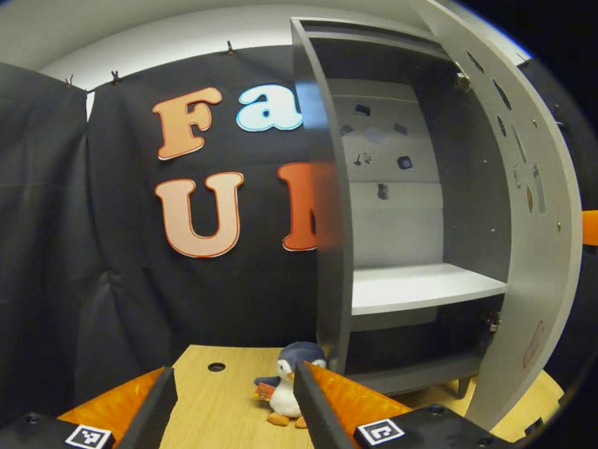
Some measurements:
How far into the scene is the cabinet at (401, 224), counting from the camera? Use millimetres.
Depth: 664 mm.

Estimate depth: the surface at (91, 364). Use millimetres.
585 mm or so.

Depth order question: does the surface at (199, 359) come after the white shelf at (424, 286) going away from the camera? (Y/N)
Y

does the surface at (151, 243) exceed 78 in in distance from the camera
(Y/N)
N

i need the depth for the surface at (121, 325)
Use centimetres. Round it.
It's about 75 cm away.

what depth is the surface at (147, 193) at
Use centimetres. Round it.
Estimated at 85 cm.

